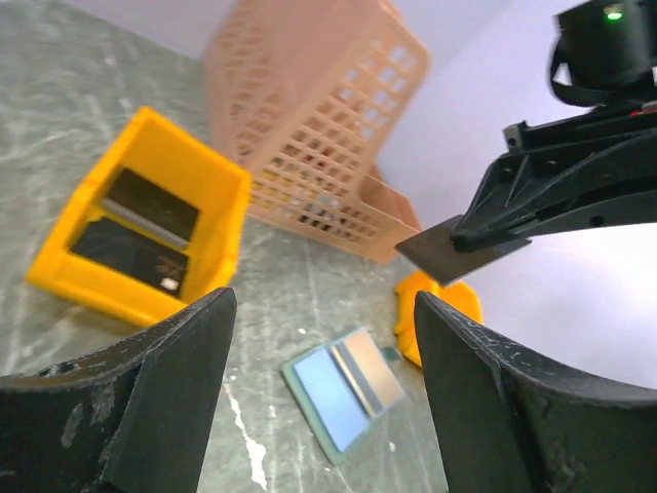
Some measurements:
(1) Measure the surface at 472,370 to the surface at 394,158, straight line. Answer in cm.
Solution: about 91.9cm
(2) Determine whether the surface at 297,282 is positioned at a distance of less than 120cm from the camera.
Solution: yes
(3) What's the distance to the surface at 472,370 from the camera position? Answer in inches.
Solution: about 3.8in
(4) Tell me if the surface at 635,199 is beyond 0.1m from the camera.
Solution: yes
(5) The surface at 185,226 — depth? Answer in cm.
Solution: about 40.3cm
